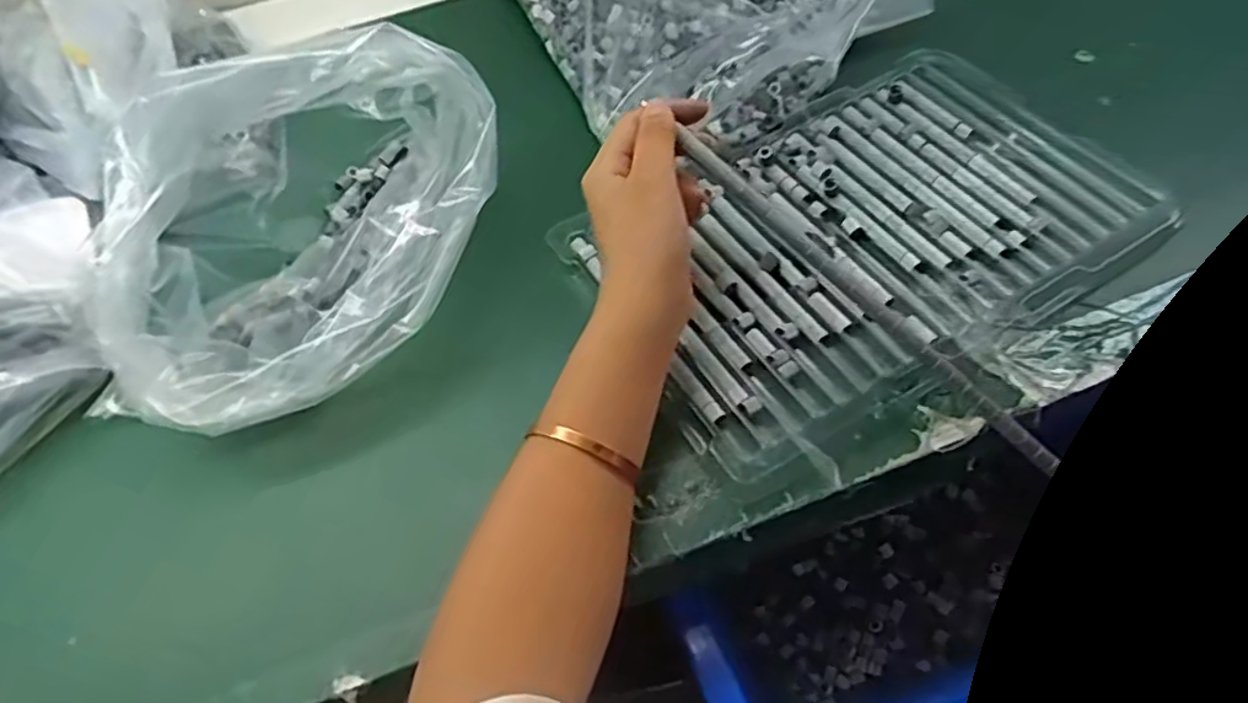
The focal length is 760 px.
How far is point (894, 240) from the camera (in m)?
0.43
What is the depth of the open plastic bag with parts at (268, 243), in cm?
39.0
